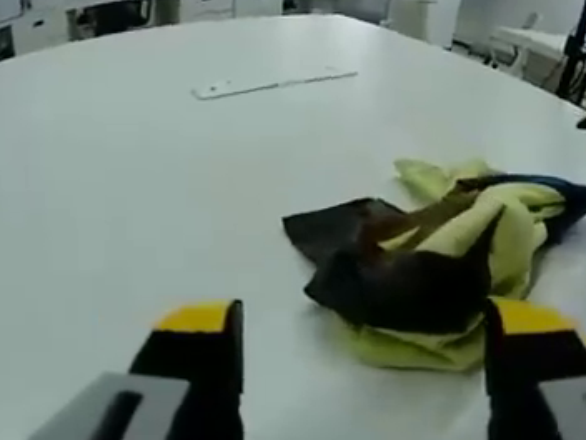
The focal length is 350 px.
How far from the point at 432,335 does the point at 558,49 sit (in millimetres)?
2332

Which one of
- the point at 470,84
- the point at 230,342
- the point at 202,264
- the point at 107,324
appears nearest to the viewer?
the point at 230,342

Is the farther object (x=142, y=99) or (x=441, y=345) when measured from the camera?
(x=142, y=99)

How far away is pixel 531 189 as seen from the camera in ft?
0.794

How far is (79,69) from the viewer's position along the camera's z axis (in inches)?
22.58

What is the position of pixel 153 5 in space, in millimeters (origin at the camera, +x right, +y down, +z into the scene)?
(-1298, -1730, 2452)

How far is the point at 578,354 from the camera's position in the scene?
6.7 centimetres

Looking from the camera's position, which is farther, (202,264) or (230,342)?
(202,264)

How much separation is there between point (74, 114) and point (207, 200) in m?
0.301

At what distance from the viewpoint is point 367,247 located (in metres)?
0.228

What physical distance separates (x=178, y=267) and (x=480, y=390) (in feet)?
0.706

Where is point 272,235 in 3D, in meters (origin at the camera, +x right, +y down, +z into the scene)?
(-0.016, 0.013, 0.277)

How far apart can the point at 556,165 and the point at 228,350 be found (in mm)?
481

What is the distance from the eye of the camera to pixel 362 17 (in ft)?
8.153

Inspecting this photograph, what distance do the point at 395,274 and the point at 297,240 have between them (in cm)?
9.5

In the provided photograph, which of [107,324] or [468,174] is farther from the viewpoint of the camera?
[468,174]

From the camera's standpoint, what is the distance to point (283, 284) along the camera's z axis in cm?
24.1

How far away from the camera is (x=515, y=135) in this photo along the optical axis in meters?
0.439

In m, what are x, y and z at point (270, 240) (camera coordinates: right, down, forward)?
(-0.018, 0.016, 0.272)

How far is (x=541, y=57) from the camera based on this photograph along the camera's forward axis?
5.799 feet

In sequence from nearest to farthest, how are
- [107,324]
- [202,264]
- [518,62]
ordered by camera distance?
[107,324] → [202,264] → [518,62]

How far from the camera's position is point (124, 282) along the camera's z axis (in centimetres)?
23.1

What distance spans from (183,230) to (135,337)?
10.1 cm
